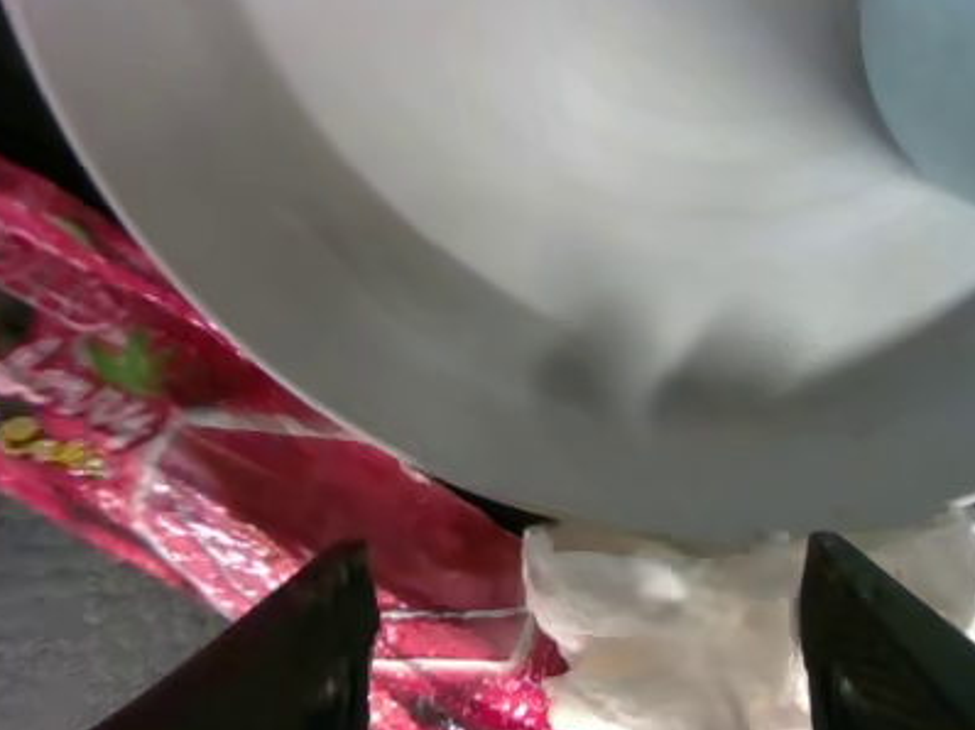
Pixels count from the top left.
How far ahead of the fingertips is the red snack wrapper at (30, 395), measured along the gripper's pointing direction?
0.022 meters.

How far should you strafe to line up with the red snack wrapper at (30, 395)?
Left: 0.078 meters.

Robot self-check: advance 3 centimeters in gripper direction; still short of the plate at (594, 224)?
Yep.

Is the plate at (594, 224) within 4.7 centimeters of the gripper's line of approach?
Yep.

